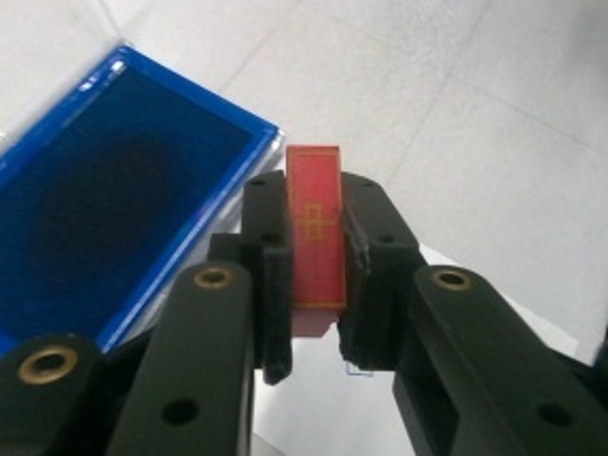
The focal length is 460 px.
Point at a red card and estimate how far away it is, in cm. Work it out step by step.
Location: (314, 162)
Edge pixels: (312, 148), (321, 309)
Size in the image = √((321 - 312)² + (309 - 148)²) = 161 px
Physical size ≈ 3.8 cm
Distance from the camera = focal length · physical size / size in the image = 460 · 3.8 / 161 = 10.9 cm
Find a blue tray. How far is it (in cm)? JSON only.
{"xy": [49, 253], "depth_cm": 16.4}
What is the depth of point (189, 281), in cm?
7.8
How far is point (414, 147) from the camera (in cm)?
22.0
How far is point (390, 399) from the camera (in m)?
0.170
